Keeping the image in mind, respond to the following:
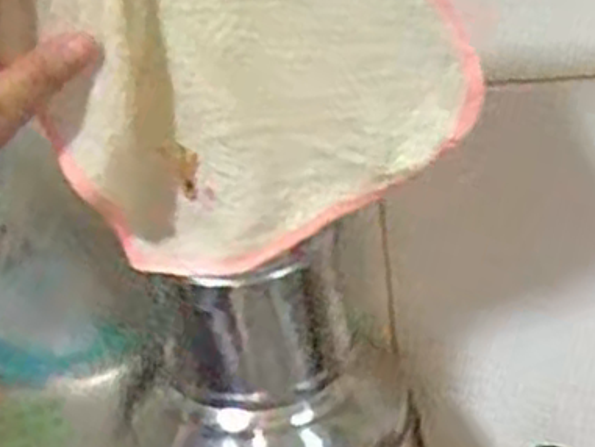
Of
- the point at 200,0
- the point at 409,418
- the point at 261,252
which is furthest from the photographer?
the point at 409,418

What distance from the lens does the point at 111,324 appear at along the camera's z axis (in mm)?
557

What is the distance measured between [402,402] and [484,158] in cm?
14.5

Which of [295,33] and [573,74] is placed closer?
[295,33]

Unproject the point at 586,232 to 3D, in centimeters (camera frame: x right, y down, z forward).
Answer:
(16.6, 0.5, 59.7)

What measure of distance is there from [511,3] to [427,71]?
0.404 ft

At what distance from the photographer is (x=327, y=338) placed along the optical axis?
524 millimetres

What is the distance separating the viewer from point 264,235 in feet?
1.55

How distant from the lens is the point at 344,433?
527 mm

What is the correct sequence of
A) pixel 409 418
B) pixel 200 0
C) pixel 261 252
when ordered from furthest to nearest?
pixel 409 418
pixel 261 252
pixel 200 0

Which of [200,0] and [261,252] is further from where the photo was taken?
[261,252]

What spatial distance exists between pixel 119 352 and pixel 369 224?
0.16 m

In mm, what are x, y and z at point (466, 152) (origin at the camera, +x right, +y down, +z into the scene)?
(97, -41, 592)

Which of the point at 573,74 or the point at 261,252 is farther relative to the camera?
the point at 573,74

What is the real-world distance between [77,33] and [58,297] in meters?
0.16

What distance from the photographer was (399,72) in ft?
1.42

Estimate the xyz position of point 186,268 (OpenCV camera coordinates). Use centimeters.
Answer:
(-5.2, 2.1, 48.9)

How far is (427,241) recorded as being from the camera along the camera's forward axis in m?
0.63

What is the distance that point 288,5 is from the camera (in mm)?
428

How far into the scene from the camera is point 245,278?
1.586 ft

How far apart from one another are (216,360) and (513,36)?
8.94 inches

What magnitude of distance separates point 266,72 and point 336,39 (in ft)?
0.12

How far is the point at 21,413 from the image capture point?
21.24 inches
